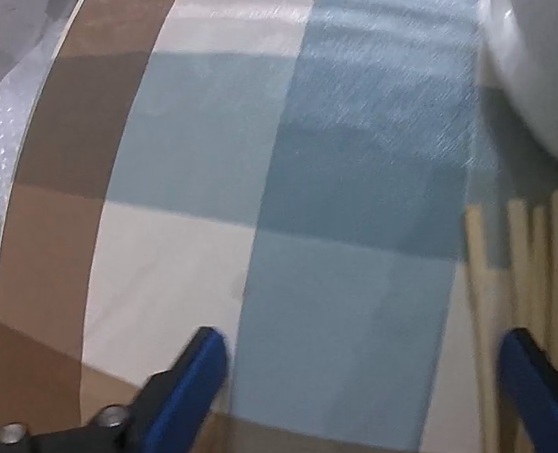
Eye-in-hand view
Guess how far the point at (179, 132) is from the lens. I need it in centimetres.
Around 14.0 centimetres
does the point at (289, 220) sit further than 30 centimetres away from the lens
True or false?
False
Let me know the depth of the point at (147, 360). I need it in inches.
Around 5.2 inches
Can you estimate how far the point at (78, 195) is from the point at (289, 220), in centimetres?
Around 8.9 centimetres
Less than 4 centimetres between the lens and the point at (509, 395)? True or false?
False
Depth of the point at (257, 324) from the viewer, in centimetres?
Around 12.4 centimetres
